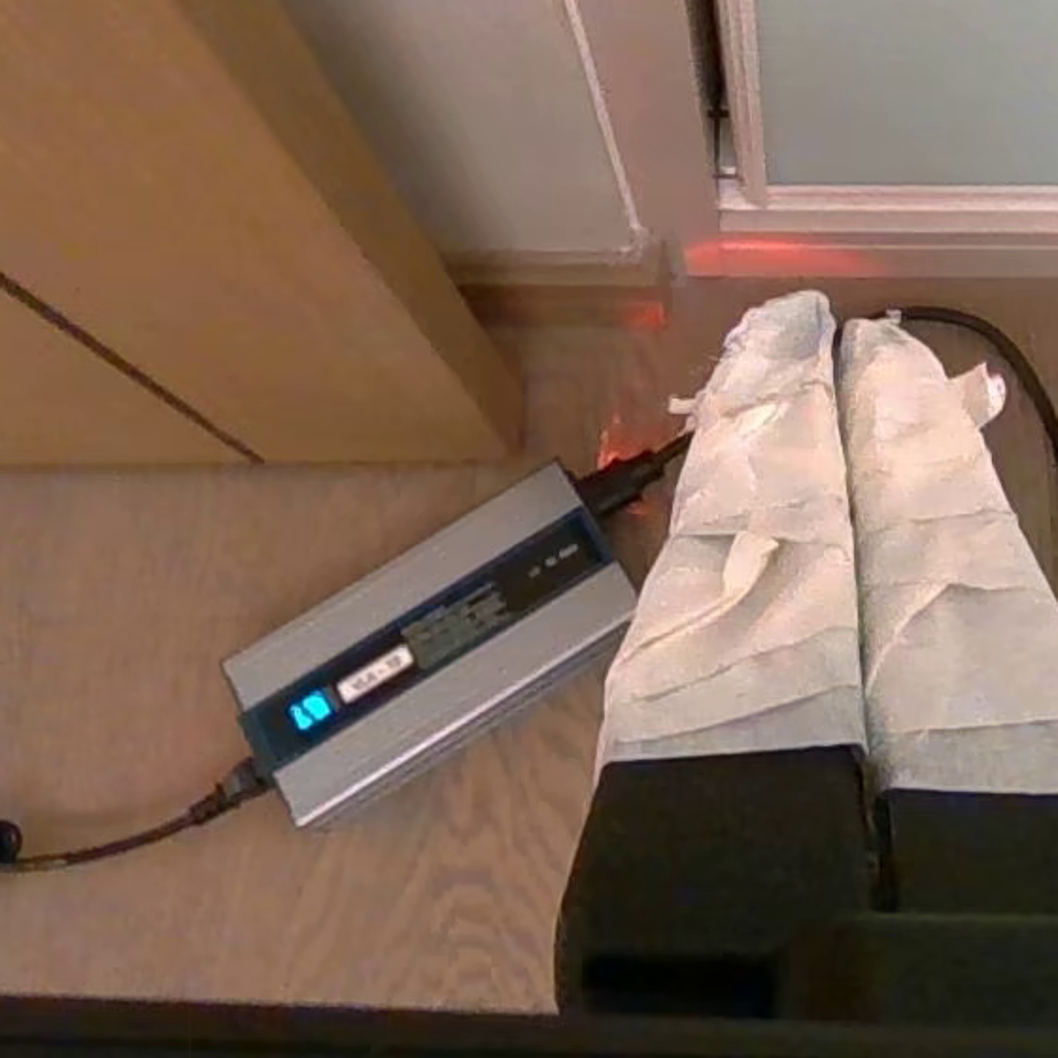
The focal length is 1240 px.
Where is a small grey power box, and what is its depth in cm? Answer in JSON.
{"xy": [378, 682], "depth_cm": 66.7}
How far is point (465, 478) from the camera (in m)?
0.758
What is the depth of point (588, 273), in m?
0.753
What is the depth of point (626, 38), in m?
0.561
